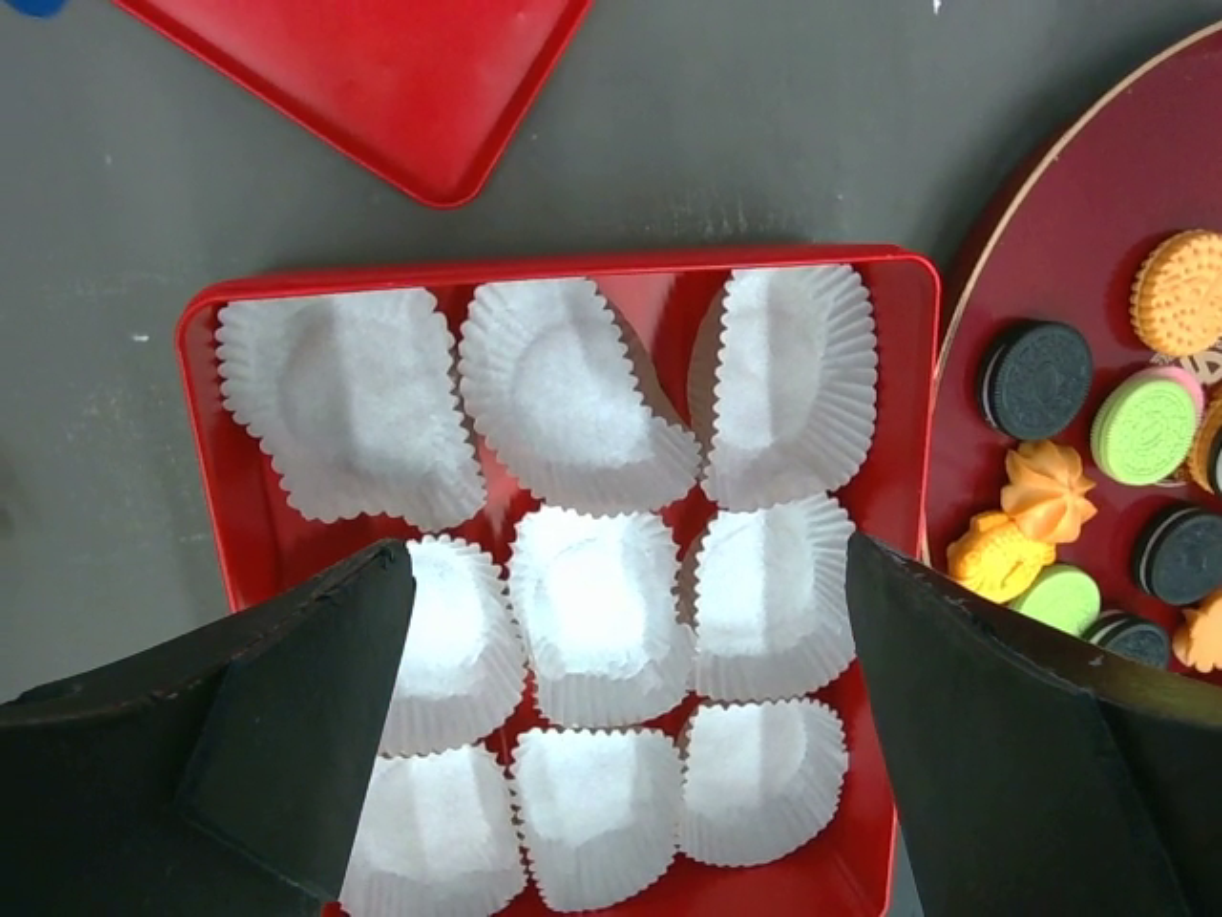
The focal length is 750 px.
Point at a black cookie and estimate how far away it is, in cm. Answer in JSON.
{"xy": [1037, 367], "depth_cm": 28.0}
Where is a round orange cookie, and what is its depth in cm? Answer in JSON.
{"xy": [1177, 287], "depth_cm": 28.6}
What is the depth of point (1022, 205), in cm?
27.3
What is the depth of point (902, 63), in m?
0.252
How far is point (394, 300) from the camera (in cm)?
22.5
